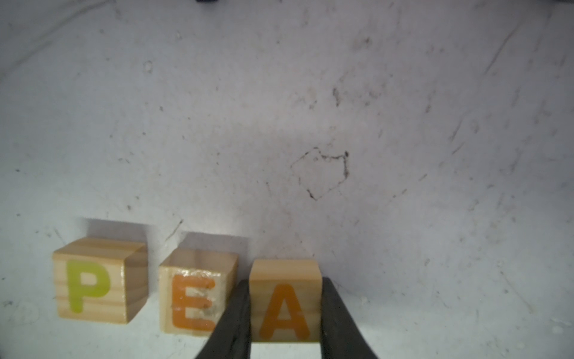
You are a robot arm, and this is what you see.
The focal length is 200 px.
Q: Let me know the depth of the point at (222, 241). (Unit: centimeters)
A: 9.5
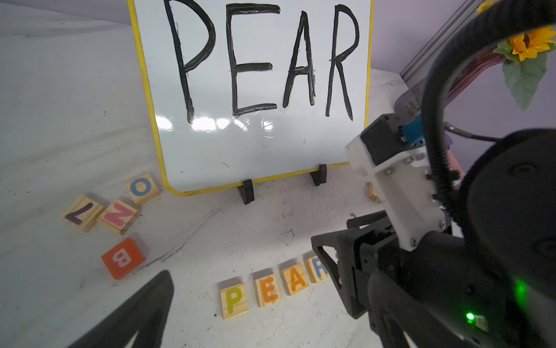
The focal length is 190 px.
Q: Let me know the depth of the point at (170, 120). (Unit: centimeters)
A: 23.9
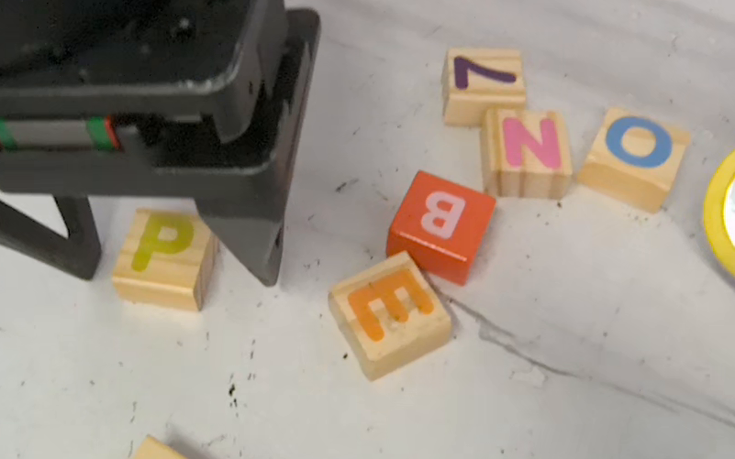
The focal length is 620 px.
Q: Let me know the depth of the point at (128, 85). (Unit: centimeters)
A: 11.4
